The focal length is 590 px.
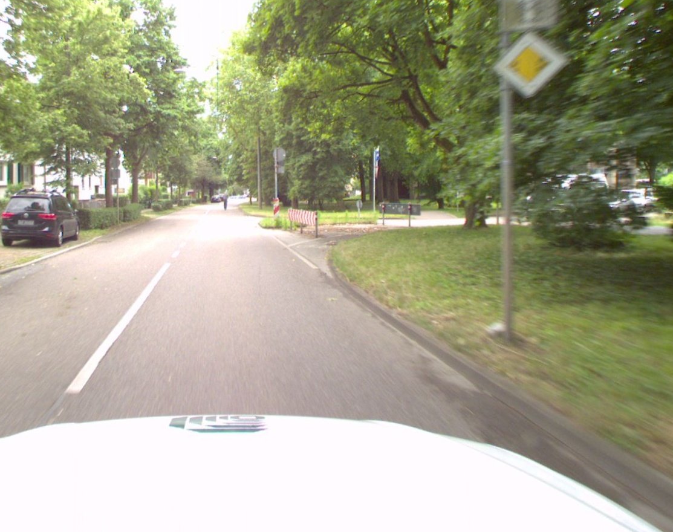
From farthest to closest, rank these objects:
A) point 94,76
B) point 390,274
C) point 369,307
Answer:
point 94,76, point 390,274, point 369,307

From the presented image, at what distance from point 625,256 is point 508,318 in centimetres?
568

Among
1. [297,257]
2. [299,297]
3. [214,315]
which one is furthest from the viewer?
[297,257]

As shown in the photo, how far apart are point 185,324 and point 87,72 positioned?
15.9 metres

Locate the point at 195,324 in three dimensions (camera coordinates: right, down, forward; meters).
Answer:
(-1.72, 0.70, 6.92)

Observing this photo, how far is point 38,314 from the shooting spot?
281 inches

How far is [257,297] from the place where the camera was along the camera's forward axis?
885 centimetres

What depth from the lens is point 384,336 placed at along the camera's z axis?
264 inches

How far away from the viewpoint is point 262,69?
20424 mm

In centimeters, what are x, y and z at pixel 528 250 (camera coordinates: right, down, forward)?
(353, -36, 1249)

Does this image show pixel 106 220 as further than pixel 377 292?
Yes

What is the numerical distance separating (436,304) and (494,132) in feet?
7.44

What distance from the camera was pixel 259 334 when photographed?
6.53 metres

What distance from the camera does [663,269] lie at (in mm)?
9403

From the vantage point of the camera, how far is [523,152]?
316 inches

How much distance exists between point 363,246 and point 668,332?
9162 mm

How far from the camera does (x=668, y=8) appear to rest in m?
7.10

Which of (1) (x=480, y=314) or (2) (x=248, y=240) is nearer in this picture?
(1) (x=480, y=314)

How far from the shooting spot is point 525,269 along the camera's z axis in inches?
376

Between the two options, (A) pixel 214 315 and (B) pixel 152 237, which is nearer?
(A) pixel 214 315

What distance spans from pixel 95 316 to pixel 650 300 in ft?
20.6

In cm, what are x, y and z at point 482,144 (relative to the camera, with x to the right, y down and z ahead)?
(180, -158, 808)

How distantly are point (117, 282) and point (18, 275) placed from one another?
2410 millimetres
